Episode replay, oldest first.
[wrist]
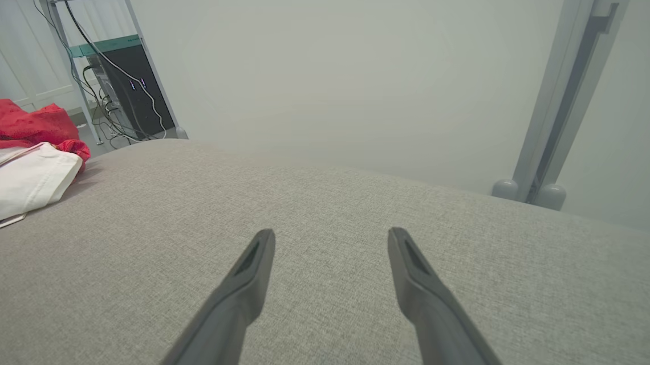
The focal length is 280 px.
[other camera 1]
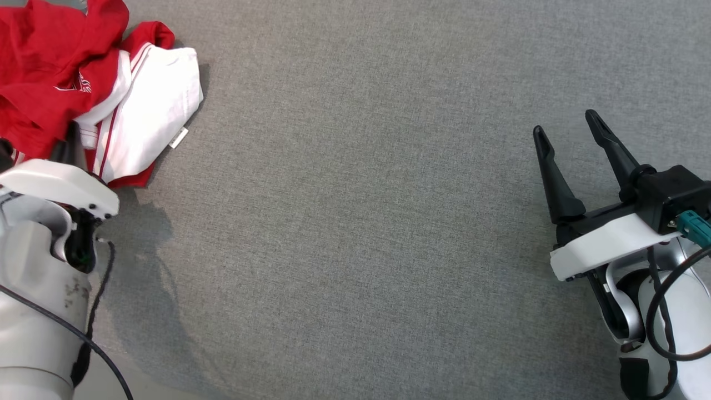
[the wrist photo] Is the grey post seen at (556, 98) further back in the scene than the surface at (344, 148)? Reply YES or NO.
NO

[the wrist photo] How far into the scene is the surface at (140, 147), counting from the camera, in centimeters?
It's about 48.2 centimetres away.

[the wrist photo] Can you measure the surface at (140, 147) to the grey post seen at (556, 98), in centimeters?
Roughly 66.6 centimetres in a straight line.

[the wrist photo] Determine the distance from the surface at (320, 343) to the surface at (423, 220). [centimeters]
About 13.2 centimetres apart.

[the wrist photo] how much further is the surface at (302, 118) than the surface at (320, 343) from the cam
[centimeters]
By about 55.1 centimetres.

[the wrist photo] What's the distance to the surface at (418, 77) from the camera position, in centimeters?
It's about 50.9 centimetres away.

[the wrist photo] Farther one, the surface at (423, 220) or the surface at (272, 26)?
That's the surface at (272, 26).

